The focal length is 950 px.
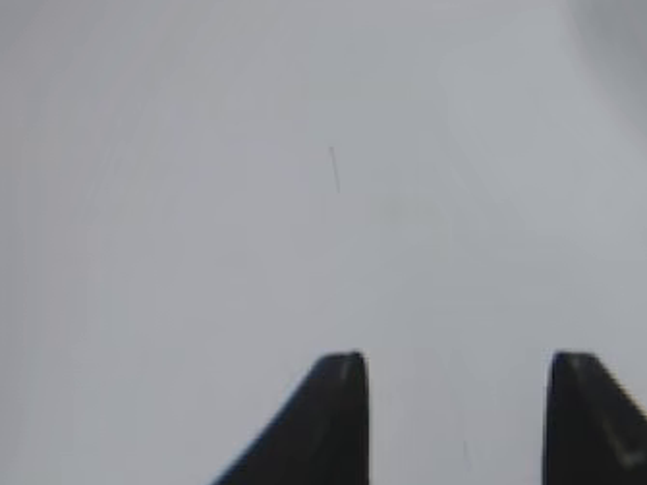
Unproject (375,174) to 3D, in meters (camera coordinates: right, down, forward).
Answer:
(0.025, -0.033, 0.458)

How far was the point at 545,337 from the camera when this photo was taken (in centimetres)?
39.4

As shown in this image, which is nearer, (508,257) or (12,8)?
(508,257)

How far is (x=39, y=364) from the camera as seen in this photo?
42.1 centimetres

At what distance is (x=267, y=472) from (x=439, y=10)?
1.526 feet

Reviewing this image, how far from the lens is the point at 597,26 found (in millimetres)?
503

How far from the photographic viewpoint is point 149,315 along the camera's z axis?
0.428 metres

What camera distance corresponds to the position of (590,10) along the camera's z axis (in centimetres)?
51.1

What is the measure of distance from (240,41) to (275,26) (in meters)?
0.022

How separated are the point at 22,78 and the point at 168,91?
0.272 ft

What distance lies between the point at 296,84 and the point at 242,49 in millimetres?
43

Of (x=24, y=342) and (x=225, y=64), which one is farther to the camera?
(x=225, y=64)

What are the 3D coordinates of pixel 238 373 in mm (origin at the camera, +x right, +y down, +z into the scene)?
(-34, 54, 405)

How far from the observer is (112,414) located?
0.402 m

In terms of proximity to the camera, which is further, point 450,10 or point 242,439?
point 450,10

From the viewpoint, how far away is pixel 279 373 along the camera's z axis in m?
0.402

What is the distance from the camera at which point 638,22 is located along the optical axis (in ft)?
1.641

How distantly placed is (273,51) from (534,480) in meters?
0.273

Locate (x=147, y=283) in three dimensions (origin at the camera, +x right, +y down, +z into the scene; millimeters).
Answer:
(-77, 17, 438)

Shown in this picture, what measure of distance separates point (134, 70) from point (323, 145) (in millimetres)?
121

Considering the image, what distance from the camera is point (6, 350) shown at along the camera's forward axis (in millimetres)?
428
